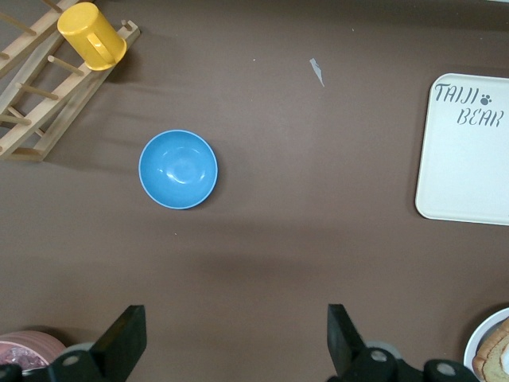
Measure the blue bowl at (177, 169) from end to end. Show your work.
True span ≈ 13.6 cm
Endpoints: (149, 141), (206, 198)
Span in the image = √((206 − 149)² + (198 − 141)²) = 81 px
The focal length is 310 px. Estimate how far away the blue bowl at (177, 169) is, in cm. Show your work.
Distance = focal length × true span / span in the image = 310 × 13.6 / 81 = 52.0 cm
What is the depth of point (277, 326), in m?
0.601
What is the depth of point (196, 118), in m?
0.566
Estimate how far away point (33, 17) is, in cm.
55.0
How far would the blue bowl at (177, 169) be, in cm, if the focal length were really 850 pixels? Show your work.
Distance = focal length × true span / span in the image = 850 × 13.6 / 81 = 142.7 cm
